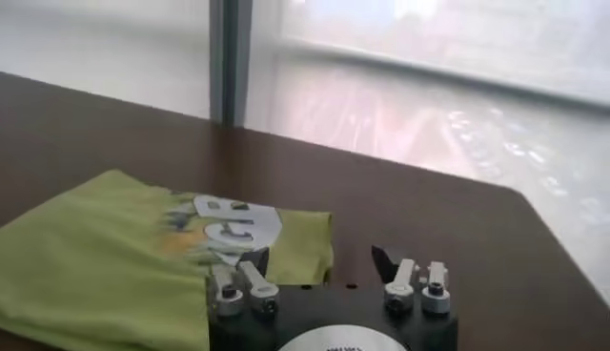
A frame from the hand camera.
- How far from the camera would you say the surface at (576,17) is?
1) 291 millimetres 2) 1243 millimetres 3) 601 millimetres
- 3)
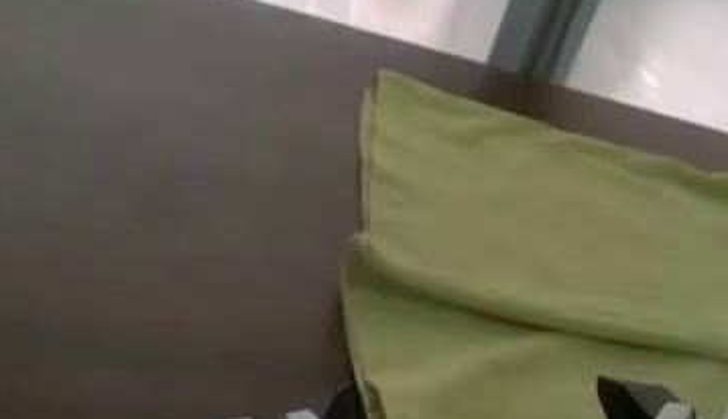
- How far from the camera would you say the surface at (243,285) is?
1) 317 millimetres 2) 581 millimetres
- 1)
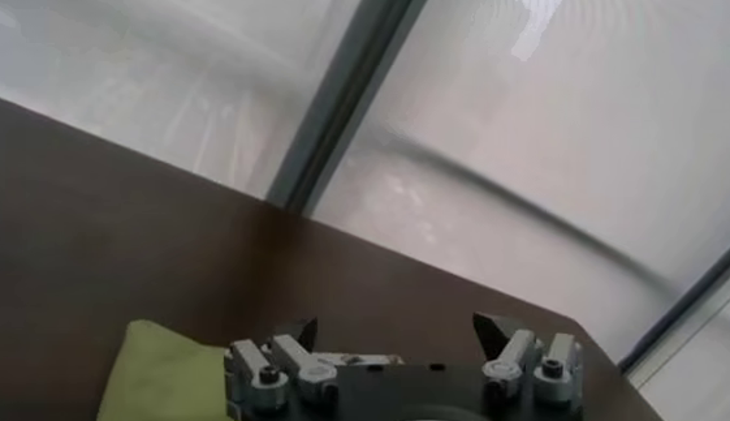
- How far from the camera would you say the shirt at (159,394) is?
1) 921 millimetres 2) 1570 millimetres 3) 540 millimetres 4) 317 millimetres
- 4)
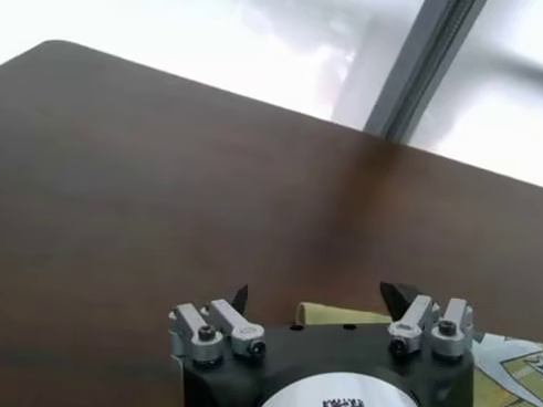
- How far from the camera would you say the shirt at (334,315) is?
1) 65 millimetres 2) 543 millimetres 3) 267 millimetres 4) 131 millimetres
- 3)
